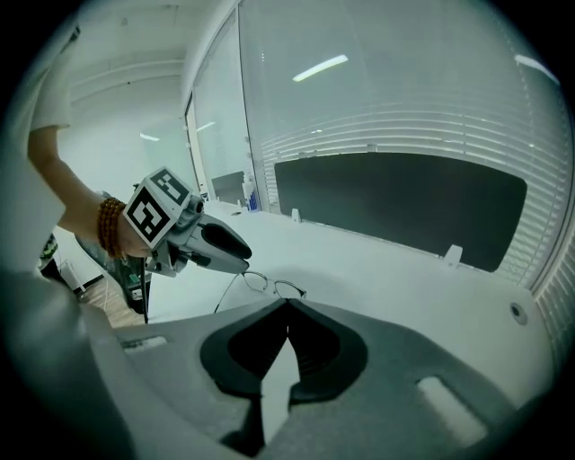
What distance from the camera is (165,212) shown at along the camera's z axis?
4.83 inches

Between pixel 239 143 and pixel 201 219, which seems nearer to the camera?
pixel 201 219

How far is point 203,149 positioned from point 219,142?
54.4 centimetres

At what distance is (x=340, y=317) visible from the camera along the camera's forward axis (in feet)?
0.23

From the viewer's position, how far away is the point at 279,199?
2.096 ft

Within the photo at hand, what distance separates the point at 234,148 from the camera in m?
0.80

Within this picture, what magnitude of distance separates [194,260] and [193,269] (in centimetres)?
23.4

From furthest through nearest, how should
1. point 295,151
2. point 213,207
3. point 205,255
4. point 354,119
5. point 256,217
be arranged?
point 213,207 > point 256,217 > point 295,151 > point 354,119 > point 205,255

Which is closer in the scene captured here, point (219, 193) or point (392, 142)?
point (392, 142)

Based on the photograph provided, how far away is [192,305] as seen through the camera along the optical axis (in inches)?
9.33

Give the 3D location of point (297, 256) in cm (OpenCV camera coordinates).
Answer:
(2.4, 7.7, 37.1)

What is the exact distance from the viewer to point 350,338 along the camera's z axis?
5.0 centimetres

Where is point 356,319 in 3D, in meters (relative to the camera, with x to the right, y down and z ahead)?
(0.039, 0.052, 0.065)

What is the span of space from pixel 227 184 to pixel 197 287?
0.92 meters

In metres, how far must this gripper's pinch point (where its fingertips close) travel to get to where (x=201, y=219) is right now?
0.19

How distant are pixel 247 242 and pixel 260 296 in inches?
9.99

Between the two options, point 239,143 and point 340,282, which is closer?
point 340,282

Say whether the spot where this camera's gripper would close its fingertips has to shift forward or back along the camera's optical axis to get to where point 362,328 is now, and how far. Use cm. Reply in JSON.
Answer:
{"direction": "back", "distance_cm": 5.1}

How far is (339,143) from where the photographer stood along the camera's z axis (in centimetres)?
37.4

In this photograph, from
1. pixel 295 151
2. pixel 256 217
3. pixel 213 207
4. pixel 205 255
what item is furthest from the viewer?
pixel 213 207

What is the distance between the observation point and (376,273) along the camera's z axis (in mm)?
269

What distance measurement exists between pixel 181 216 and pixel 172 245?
0.04 m

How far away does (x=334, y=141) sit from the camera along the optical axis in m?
0.38

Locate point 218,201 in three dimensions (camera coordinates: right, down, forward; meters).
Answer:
(-0.738, -0.287, 1.310)

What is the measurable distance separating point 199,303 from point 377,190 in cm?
51.9

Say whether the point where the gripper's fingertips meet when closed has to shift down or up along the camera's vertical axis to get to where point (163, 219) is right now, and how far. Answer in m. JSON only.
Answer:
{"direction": "up", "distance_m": 0.064}

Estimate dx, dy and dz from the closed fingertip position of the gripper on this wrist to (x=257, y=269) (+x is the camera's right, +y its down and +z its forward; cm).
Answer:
(-7.7, 5.2, 23.6)
